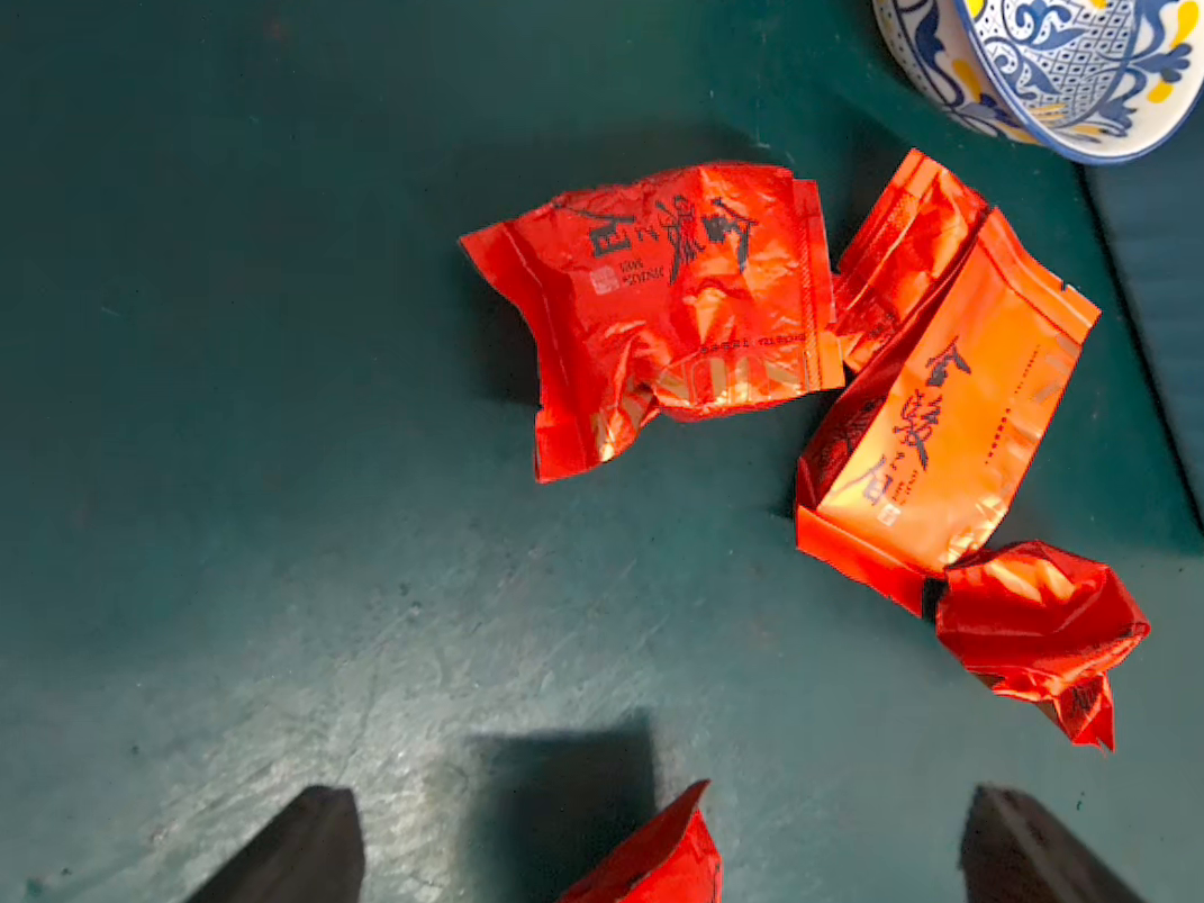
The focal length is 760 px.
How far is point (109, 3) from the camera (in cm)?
13.9
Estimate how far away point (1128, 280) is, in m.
0.27
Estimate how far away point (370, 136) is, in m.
0.16
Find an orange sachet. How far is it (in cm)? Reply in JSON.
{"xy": [913, 464], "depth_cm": 20.3}
